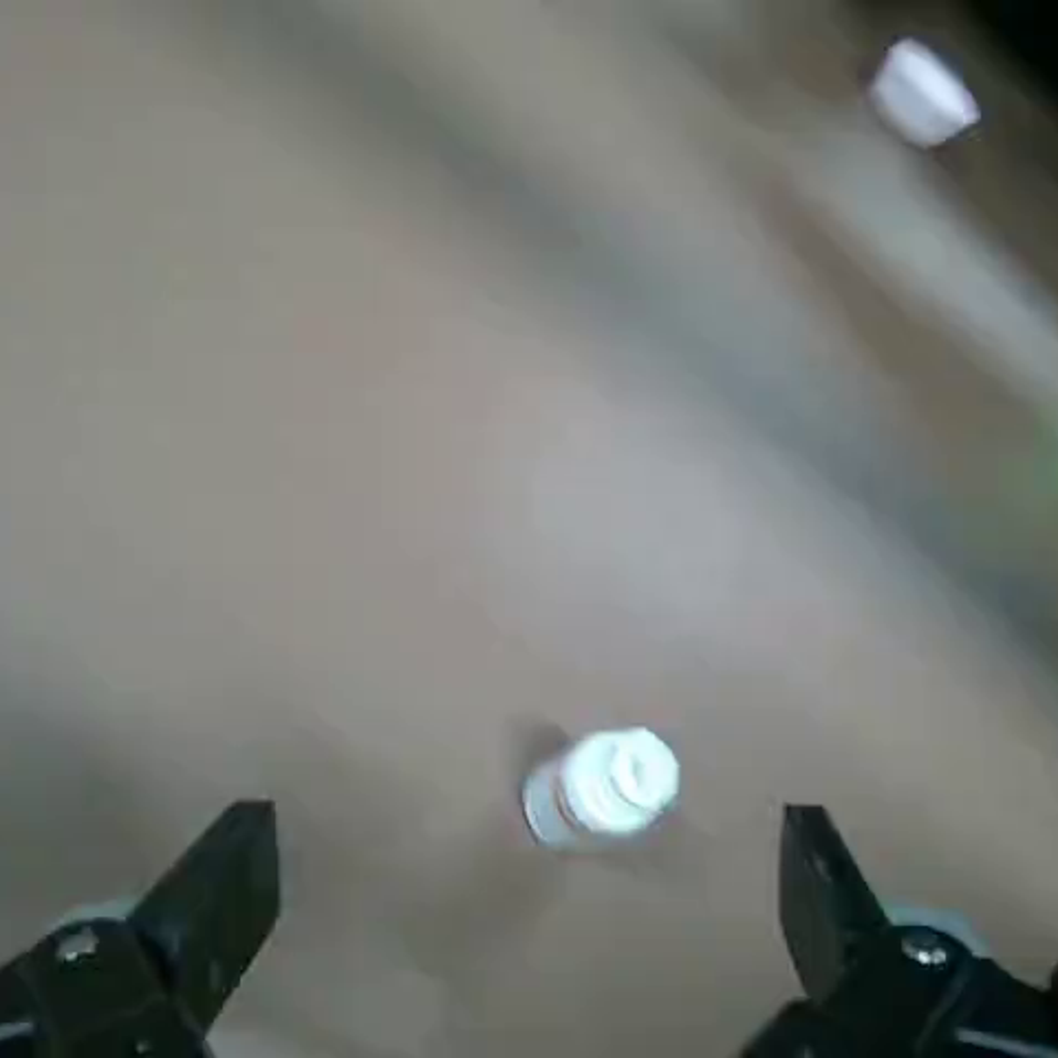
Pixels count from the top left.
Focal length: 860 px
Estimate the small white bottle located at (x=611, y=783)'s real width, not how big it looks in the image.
Looks like 3.4cm.

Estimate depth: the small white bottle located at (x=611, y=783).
Around 28.0cm.

